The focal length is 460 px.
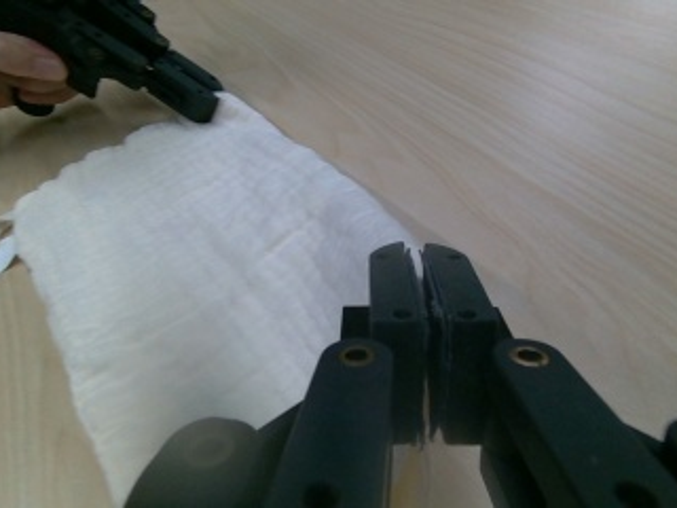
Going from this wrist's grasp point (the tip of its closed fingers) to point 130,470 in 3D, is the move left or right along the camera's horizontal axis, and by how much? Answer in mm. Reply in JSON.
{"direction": "left", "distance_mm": 92}

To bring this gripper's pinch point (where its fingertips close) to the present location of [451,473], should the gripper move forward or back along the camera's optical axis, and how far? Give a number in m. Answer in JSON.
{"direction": "forward", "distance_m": 0.028}

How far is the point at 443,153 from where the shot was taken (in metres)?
0.235

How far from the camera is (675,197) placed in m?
0.184

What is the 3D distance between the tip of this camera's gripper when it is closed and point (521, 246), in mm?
98

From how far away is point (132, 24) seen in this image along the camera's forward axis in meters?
0.281

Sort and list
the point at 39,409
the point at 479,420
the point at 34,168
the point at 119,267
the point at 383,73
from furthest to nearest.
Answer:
the point at 34,168, the point at 383,73, the point at 119,267, the point at 39,409, the point at 479,420

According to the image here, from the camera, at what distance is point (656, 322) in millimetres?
154

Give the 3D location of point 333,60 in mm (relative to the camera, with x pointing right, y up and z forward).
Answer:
(-3, 135, 322)

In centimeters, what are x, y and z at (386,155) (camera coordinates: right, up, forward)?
(2.6, 5.2, 24.4)

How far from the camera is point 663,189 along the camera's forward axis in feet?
0.618

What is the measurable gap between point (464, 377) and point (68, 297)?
21.6cm

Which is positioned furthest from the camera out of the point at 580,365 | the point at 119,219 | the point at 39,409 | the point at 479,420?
the point at 119,219

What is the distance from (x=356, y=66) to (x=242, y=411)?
235 millimetres

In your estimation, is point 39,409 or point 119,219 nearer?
point 39,409

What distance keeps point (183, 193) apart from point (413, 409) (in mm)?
215

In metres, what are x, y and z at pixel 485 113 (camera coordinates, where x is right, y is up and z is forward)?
(0.081, 0.078, 0.248)

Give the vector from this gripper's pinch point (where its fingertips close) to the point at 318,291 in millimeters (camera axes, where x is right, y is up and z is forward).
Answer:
(-26, -9, 83)

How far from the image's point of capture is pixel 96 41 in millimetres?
262

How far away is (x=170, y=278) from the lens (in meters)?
0.220

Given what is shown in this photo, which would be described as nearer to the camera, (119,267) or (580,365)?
(580,365)

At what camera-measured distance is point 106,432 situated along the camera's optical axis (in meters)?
0.181

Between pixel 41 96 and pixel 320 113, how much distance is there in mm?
192

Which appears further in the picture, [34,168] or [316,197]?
[34,168]

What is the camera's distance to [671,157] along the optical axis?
198 mm

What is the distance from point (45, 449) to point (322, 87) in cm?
24.1

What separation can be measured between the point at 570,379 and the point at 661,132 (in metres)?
0.209
